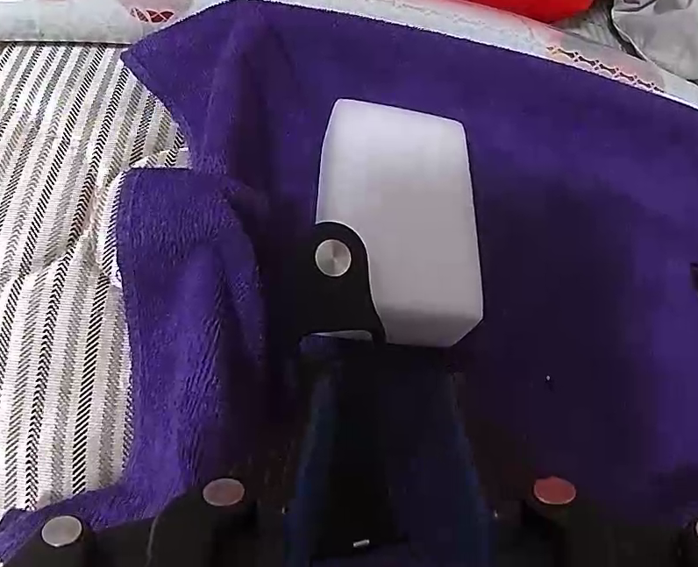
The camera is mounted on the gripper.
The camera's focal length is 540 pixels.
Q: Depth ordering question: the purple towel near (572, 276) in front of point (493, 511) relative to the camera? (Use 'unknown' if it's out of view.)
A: no
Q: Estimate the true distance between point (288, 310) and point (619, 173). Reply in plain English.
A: It's about 19.9 centimeters.
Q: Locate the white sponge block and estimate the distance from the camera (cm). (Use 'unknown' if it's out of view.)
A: (401, 215), 16.7 centimeters
